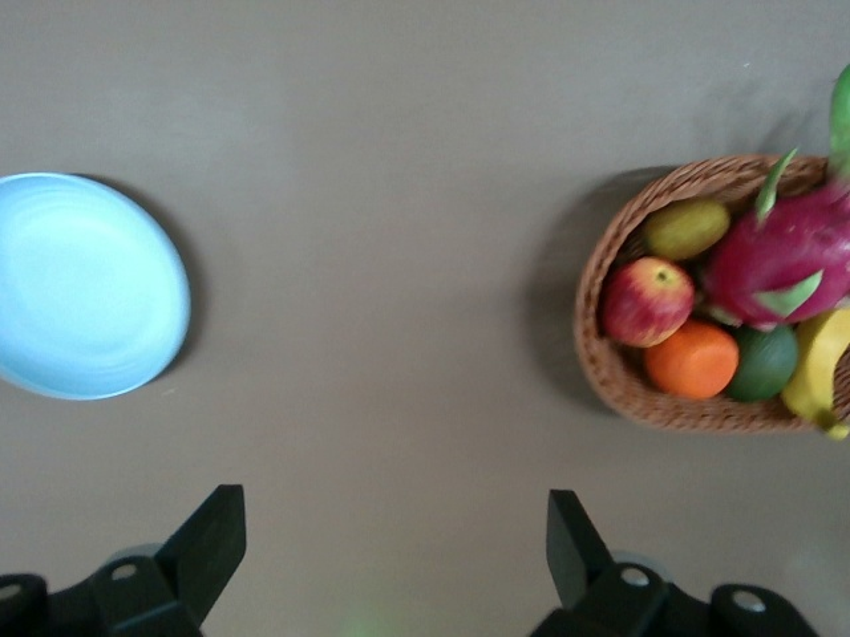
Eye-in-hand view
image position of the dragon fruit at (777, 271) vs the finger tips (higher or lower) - higher
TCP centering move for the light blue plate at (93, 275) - 28 cm to the left and 8 cm up
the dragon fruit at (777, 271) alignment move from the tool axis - 28 cm to the right and 8 cm up
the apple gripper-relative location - 19 cm to the right, 6 cm up and 26 cm forward
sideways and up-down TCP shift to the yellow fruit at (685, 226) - 22 cm to the right and 12 cm up
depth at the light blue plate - 45 cm
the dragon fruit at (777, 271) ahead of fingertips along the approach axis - 23 cm
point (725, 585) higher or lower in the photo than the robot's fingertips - lower
